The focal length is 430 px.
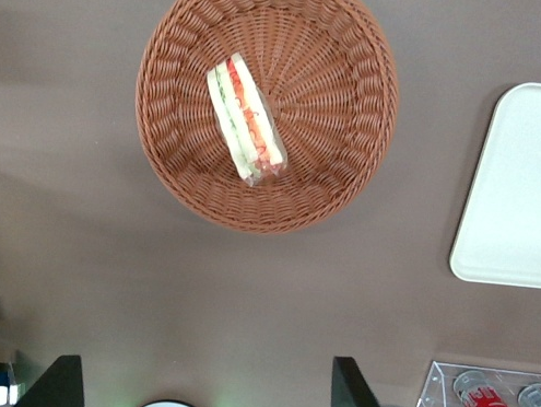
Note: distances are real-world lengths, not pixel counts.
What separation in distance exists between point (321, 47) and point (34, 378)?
0.668m

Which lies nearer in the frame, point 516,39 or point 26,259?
point 516,39

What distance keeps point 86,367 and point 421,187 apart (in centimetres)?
57.9

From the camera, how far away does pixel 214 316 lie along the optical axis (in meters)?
0.631

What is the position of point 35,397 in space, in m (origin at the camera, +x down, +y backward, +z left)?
(0.054, -0.111, 0.066)

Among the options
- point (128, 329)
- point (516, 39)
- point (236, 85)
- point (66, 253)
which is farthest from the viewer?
point (128, 329)

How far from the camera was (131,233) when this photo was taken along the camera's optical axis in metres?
0.584

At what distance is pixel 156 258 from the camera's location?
598 millimetres

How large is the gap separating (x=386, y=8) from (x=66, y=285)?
566mm

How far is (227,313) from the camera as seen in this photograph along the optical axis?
62.9cm

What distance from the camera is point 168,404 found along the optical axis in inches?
26.21

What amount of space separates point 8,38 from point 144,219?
0.900 feet

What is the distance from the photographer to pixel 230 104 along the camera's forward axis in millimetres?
463

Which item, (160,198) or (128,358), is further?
(128,358)

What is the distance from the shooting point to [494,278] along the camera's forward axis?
61.5 centimetres

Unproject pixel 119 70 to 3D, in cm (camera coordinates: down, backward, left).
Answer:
(-16.3, -51.7, 18.5)

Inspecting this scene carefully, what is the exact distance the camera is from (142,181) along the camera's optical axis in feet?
1.841

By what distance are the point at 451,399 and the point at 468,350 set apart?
0.096 metres

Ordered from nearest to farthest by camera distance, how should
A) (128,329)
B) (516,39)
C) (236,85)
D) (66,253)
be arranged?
(236,85), (516,39), (66,253), (128,329)

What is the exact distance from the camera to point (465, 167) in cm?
56.8

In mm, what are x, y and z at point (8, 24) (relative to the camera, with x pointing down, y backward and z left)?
(-214, -496, 314)

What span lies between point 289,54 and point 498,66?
0.823 ft
